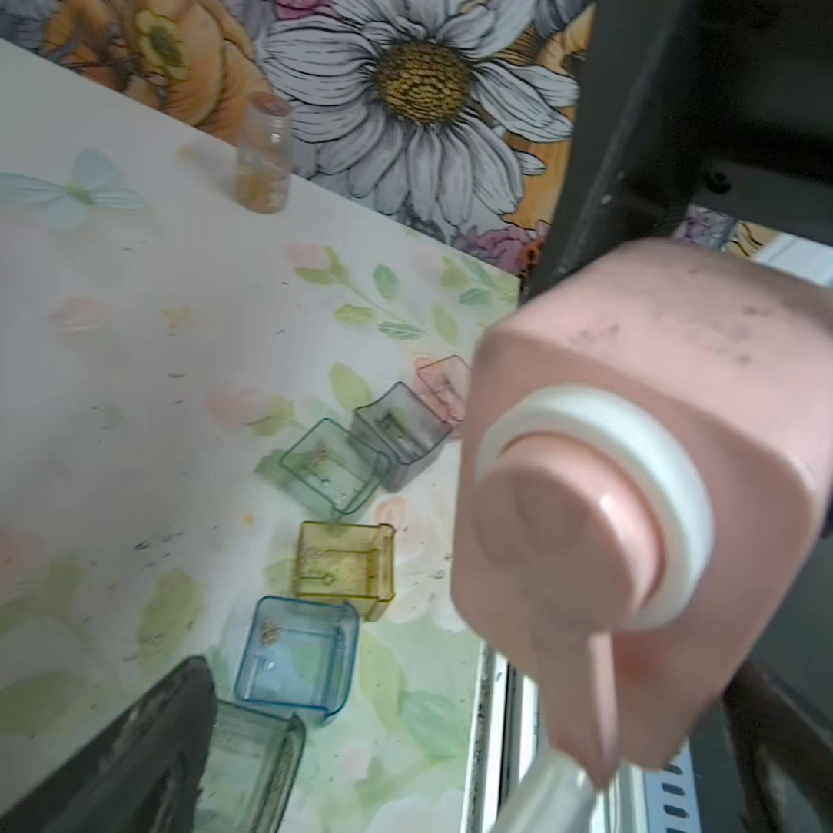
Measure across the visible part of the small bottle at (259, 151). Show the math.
Real span ~ 5.0 cm
Opposite edges: (238, 150), (293, 155)
Span in pixels = sqrt((293 - 238)**2 + (155 - 150)**2) = 55 px
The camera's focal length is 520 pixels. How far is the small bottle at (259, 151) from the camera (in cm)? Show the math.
Depth = focal length * real span / span in pixels = 520 * 5.0 / 55 = 47.3 cm
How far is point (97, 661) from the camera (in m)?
0.27
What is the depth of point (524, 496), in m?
0.07
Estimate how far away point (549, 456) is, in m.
0.07
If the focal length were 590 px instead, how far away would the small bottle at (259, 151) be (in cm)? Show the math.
Depth = focal length * real span / span in pixels = 590 * 5.0 / 55 = 53.6 cm
